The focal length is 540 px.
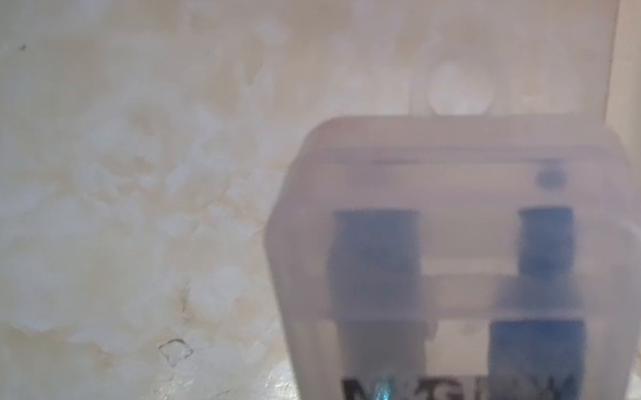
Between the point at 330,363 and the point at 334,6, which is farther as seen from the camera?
the point at 334,6

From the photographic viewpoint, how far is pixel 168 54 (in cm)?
27.0

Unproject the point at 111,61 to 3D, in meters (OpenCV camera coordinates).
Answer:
(-0.092, -0.061, 0.272)

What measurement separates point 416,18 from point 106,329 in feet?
0.67

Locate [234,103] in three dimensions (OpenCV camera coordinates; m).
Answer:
(-0.038, -0.044, 0.273)

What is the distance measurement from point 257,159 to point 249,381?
10.6 cm

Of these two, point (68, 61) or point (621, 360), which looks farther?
point (68, 61)

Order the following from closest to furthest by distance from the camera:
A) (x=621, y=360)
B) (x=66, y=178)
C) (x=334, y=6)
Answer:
(x=621, y=360) → (x=334, y=6) → (x=66, y=178)

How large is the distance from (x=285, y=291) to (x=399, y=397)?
0.061 ft

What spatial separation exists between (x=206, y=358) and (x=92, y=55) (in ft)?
0.48

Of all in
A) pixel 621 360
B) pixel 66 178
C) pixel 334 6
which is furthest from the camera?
pixel 66 178

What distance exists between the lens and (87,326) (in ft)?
0.97

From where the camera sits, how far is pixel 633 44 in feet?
0.83

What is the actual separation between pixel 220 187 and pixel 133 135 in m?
0.04

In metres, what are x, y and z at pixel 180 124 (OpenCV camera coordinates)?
(-0.062, -0.035, 0.276)

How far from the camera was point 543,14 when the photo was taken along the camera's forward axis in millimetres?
255

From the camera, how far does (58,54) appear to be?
0.27m

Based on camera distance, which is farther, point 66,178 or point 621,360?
point 66,178

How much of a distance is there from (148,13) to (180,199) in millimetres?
82

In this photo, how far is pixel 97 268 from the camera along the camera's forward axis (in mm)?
290

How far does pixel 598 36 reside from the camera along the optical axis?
0.26 metres

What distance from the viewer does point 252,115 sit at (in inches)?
10.75

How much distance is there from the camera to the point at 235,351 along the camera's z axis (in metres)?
0.29
